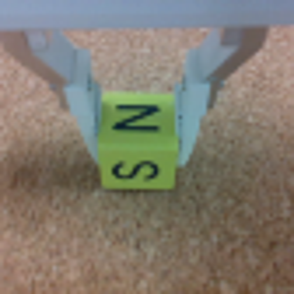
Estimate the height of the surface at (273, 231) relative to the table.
It's 0.000 m up.
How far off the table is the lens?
The camera is at 0.162 m.
